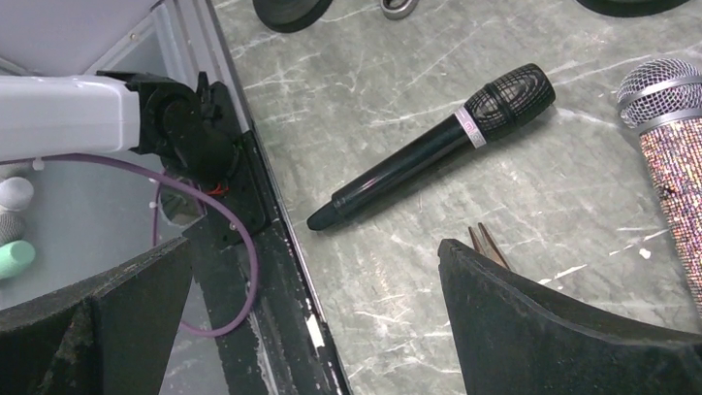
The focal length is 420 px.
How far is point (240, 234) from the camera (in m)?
0.441
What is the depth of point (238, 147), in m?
0.476
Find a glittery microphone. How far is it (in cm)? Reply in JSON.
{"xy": [662, 89], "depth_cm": 27.1}
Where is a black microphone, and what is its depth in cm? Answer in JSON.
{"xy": [508, 103], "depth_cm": 32.5}
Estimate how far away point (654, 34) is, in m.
0.323
